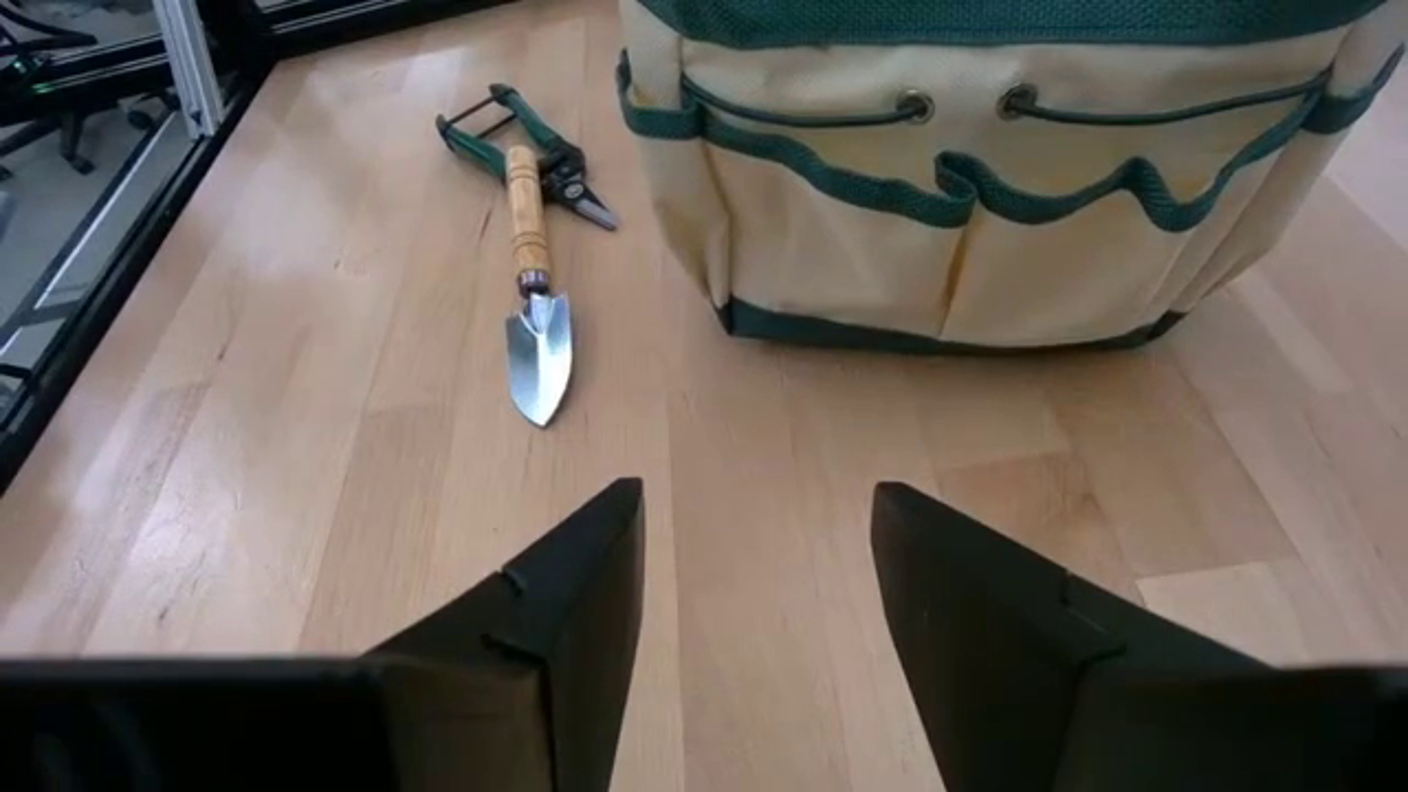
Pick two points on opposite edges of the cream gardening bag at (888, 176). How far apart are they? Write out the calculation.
Physical size ~ 18.6 cm
Edge pixels: (647, 176), (1316, 176)
Size in pixels = 1316 - 647 = 669 px
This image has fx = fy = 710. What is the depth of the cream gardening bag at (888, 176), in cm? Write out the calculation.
Distance from the camera = focal length * physical size / size in pixels = 710 * 18.6 / 669 = 19.7 cm
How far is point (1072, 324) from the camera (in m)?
0.231
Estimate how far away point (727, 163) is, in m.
0.215
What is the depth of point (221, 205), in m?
0.466
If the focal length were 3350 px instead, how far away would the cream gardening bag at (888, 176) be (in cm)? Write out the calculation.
Distance from the camera = focal length * physical size / size in pixels = 3350 * 18.6 / 669 = 93.1 cm
